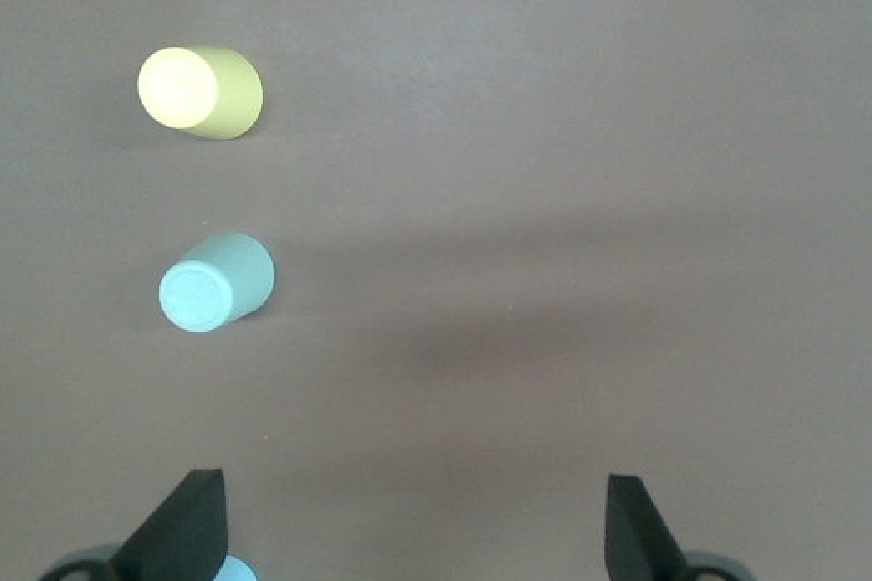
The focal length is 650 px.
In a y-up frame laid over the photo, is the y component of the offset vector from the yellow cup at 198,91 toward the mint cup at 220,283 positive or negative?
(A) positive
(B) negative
(B) negative

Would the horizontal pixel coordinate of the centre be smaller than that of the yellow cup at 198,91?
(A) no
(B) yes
(A) no

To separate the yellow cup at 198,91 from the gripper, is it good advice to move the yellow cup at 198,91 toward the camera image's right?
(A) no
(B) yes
(A) no

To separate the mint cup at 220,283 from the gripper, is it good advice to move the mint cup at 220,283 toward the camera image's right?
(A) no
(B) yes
(A) no

